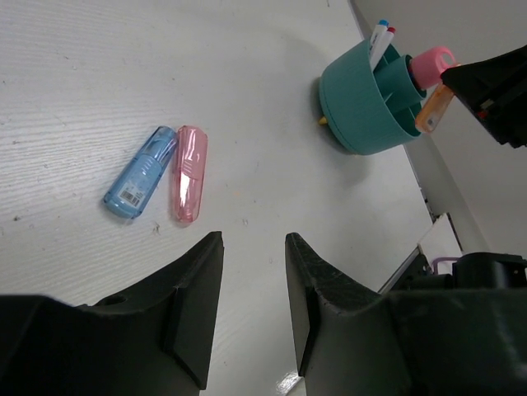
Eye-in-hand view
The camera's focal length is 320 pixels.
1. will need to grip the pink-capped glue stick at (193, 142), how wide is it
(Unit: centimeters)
2.5 cm
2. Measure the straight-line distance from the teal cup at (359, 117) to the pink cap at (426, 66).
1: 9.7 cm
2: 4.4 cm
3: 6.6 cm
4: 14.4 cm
1
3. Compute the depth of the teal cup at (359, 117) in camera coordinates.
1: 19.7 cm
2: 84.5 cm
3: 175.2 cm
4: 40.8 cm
4
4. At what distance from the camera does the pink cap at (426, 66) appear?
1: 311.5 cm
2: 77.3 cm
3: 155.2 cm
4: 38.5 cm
4
